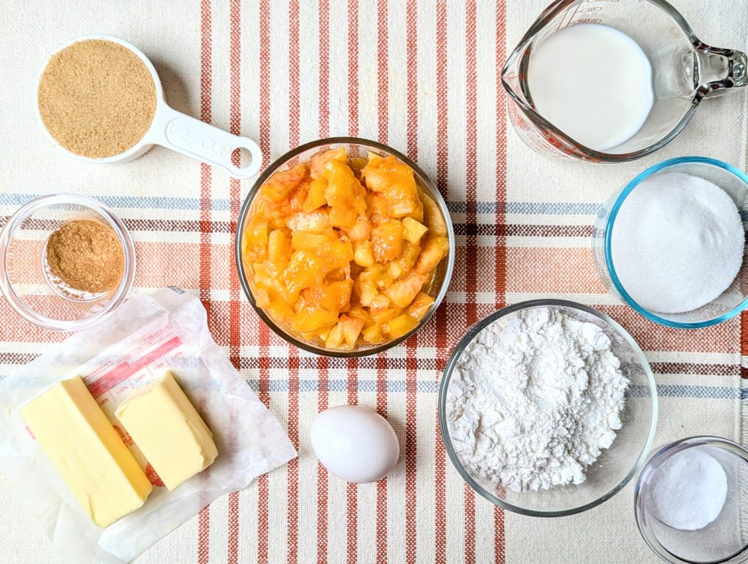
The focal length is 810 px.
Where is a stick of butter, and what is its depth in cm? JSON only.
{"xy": [88, 451], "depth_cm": 48.5}
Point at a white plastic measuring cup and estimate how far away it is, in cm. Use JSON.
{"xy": [174, 129], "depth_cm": 48.5}
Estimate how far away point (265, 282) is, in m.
0.453
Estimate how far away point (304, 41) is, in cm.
50.7
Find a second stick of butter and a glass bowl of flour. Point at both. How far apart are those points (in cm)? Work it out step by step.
Second stick of butter: at (168, 432), depth ~ 48.2 cm
Glass bowl of flour: at (547, 408), depth ~ 46.1 cm
Difference in the image plane ~ 22.2 cm
Depth difference = 48.2 - 46.1 = 2.1 cm
Total distance = sqrt(difference in the image plane**2 + depth difference**2) = sqrt(22.2**2 + 2.1**2) = 22.3 cm
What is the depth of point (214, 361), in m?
0.509
